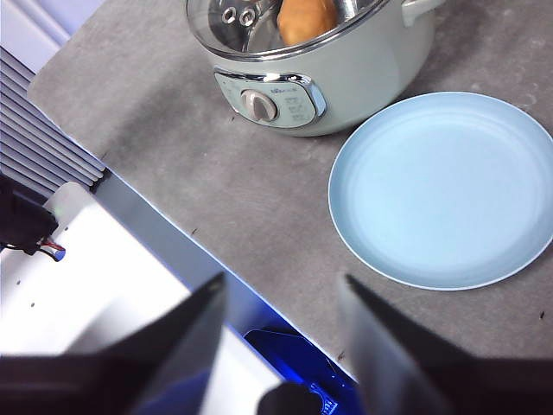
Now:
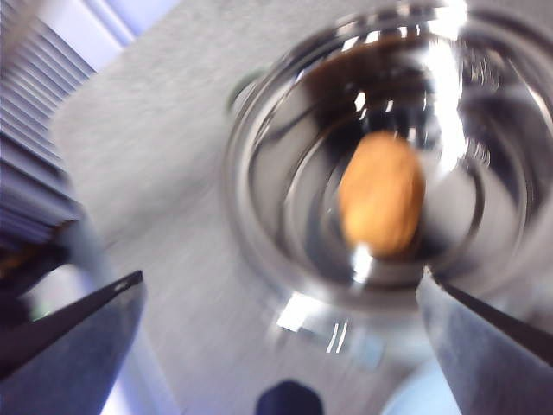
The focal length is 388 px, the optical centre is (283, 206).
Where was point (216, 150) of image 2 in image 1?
[180, 66]
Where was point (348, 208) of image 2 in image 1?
[285, 30]
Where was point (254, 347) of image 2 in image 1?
[239, 175]
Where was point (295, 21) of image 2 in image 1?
out of view
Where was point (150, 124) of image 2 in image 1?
[120, 66]
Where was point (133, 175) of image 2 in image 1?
[114, 103]
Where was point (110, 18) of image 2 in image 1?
[56, 34]
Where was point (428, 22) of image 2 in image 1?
out of view
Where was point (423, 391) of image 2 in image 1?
[360, 144]
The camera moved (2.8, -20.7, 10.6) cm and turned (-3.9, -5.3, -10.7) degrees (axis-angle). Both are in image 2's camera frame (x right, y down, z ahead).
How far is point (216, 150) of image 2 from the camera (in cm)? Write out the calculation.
Match in image 1: (180, 66)
Lens distortion: small
Corrected for the turn = (180, 66) rotated by (3.9, 5.3, 10.7) degrees = (245, 24)
Shift in y = 24 - 150 = -126 px
Pixels from centre = 24 - 206 = -182 px
Depth = (focal length * move down - pixels from centre * move ahead) / shift = (388 * (-20.7) - (-182) * 10.6) / (-126) = (-8031.6 - (-1929.2)) / (-126) = -6102.4 / (-126) = 48.4 cm
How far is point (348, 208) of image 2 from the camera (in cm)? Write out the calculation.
Match in image 1: (285, 30)
Lens distortion: small
Corrected for the turn = (285, 30) rotated by (3.9, 5.3, 10.7) degrees = (358, 3)
Shift in y = 3 - 208 = -205 px
Pixels from centre = 3 - 206 = -203 px
Depth = (focal length * move down - pixels from centre * move ahead) / shift = (388 * (-20.7) - (-203) * 10.6) / (-205) = (-8031.6 - (-2151.8)) / (-205) = -5879.8 / (-205) = 28.7 cm
